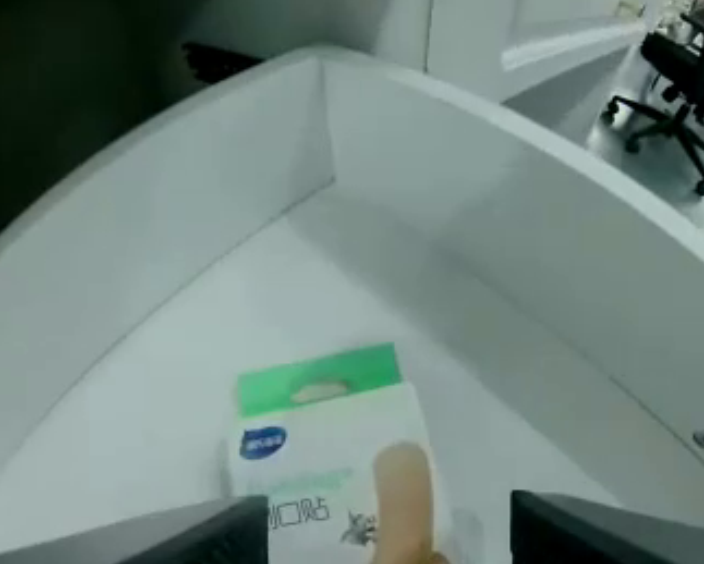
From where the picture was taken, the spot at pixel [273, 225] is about 22.6 centimetres away.
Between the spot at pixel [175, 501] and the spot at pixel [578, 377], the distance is 22.2 centimetres.
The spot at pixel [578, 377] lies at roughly 14.9 centimetres from the camera.
